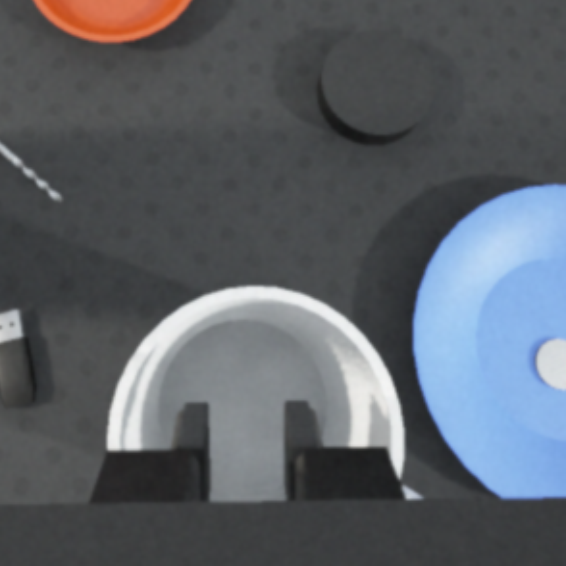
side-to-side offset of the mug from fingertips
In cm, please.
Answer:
0.5cm to the right
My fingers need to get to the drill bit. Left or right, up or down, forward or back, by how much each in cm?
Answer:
10.5cm to the left / 4.5cm up / 14.6cm forward
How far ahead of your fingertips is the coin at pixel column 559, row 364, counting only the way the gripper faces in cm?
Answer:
10.8cm
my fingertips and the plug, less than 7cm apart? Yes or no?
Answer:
No
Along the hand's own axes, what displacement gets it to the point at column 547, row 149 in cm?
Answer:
14.8cm to the right / 4.9cm up / 16.1cm forward
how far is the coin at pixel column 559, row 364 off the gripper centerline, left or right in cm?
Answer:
13.7cm to the right
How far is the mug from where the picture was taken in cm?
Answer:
25.1cm
